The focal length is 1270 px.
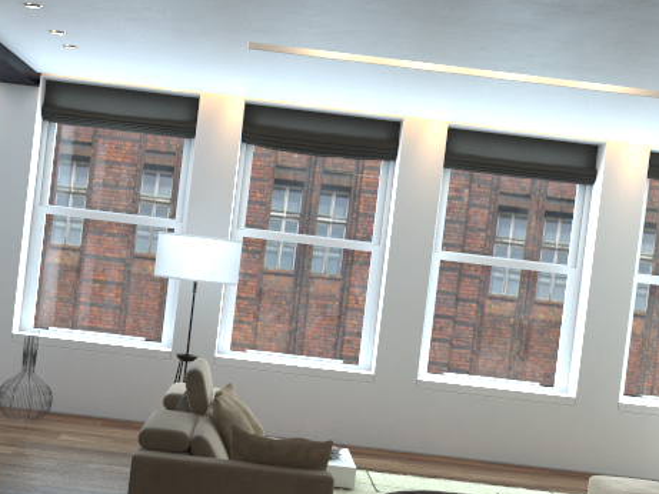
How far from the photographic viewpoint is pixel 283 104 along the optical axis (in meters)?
11.5

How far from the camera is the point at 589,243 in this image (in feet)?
38.5

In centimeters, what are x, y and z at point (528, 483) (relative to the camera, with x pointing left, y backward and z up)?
(-165, -1054, -197)

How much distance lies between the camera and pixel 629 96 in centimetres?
877

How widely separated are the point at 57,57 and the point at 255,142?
2.25 meters

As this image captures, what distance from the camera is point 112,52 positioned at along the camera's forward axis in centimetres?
940

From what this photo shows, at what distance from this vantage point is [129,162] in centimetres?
1170

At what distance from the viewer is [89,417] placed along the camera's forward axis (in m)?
11.3

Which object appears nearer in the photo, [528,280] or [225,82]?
[225,82]

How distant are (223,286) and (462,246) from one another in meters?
2.26

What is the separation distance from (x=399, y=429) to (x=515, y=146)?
282 cm

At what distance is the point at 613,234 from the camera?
1156cm

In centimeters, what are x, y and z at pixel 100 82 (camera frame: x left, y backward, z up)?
(205, -1132, 147)

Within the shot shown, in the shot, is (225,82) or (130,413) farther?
(130,413)

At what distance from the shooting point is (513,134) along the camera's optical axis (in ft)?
38.6

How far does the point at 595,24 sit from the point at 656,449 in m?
6.03

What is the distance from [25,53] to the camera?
10.00m

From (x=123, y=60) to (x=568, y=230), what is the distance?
455cm

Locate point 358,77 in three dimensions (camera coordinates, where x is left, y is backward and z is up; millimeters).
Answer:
(-206, -9307, 1233)

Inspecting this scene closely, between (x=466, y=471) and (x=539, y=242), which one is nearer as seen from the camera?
(x=466, y=471)

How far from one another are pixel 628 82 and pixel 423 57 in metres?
1.32
